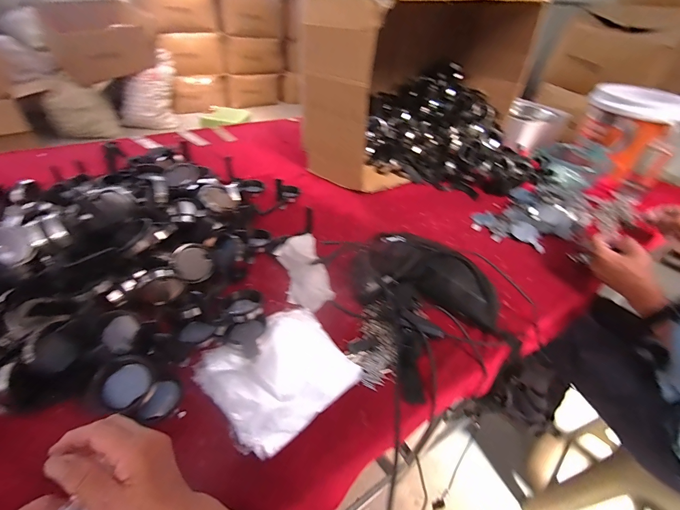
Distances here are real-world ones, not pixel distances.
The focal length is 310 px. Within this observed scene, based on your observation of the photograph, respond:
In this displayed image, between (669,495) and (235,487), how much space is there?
0.844 metres

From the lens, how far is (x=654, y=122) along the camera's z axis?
3.064ft

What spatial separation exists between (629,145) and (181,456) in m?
1.397

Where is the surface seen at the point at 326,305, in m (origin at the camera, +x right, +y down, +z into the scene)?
(-0.025, 0.094, 0.585)

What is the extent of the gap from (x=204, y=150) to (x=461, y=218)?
0.782 meters

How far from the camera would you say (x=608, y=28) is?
1.729m

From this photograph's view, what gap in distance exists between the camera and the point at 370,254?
0.633 meters

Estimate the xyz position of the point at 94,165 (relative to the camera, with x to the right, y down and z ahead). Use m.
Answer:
(-0.598, -0.218, 0.766)

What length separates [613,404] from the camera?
66.9 cm

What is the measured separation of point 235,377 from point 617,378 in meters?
0.769

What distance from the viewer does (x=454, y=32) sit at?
1.093 meters

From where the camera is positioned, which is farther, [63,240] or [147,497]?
[63,240]

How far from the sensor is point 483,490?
998 mm

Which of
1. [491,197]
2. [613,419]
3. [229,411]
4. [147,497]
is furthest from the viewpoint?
[491,197]

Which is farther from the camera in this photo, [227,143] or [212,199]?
[227,143]

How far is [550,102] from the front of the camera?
2.139 metres

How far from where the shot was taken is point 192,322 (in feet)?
1.770

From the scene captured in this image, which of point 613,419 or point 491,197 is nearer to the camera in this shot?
point 613,419

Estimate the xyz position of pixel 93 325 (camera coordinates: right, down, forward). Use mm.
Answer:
(-351, 101, 449)

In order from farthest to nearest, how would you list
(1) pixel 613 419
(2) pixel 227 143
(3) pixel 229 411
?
(2) pixel 227 143 > (1) pixel 613 419 > (3) pixel 229 411

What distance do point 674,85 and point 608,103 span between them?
5.206ft

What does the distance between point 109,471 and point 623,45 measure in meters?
2.545

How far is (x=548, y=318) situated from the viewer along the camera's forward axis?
0.629m
